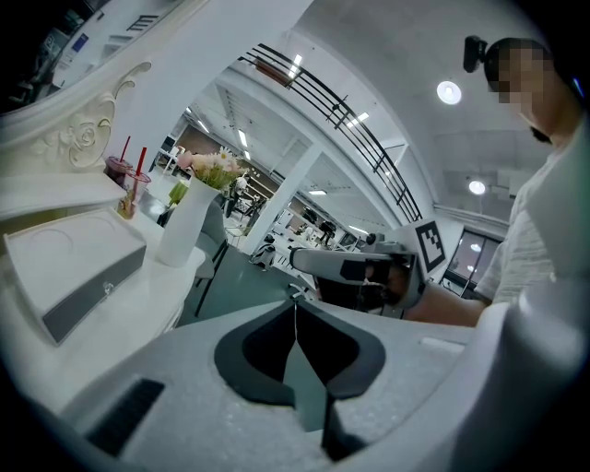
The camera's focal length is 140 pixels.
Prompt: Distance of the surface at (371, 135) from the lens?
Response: 2.618 m

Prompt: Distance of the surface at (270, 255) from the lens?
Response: 2.356 m

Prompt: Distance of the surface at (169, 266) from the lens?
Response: 0.287 m

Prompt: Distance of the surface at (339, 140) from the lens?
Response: 2.313 m

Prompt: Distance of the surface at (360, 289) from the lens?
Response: 0.144 m

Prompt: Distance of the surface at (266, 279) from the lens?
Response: 2.200 m

